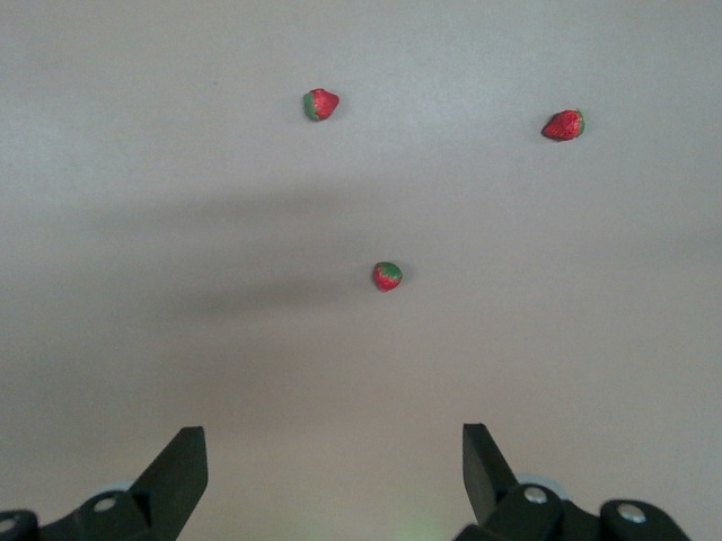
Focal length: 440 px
| hand-frame displacement to the strawberry at (565, 126) | Right by 22.7 centimeters; up by 17.8 centimeters; forward by 31.4 centimeters |
